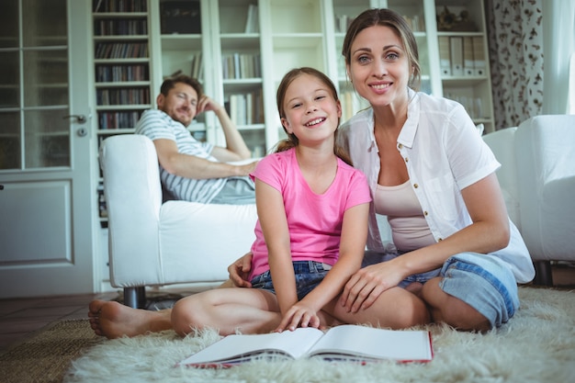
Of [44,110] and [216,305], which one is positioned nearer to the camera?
[216,305]

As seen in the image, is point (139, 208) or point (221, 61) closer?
point (139, 208)

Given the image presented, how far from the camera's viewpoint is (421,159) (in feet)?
3.57

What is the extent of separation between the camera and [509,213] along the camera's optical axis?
5.84ft

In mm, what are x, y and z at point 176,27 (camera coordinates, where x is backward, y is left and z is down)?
(-3393, 783, -1164)

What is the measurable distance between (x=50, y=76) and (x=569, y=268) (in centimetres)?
309

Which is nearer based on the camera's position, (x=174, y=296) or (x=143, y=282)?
(x=143, y=282)

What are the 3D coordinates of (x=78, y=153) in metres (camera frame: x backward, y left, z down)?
(-2.85, 1.24, -0.22)

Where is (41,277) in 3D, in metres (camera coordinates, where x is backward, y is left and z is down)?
(-2.74, 1.40, 0.49)

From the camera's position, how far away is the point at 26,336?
1.33 meters

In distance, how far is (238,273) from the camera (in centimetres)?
119

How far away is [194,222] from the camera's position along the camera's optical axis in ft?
5.65

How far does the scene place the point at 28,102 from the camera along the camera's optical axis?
2.88 metres

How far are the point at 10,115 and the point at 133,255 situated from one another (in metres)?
1.76

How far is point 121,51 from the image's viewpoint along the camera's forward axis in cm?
341

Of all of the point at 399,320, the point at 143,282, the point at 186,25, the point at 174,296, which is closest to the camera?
the point at 399,320

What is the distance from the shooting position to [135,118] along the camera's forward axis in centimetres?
341

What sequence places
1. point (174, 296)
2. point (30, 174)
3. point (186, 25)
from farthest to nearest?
point (186, 25)
point (30, 174)
point (174, 296)

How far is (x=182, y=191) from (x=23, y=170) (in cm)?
146

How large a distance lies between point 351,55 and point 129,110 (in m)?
2.62

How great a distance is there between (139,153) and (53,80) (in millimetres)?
1590

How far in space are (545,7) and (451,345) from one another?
2716mm

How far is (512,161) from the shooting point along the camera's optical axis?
6.16 ft
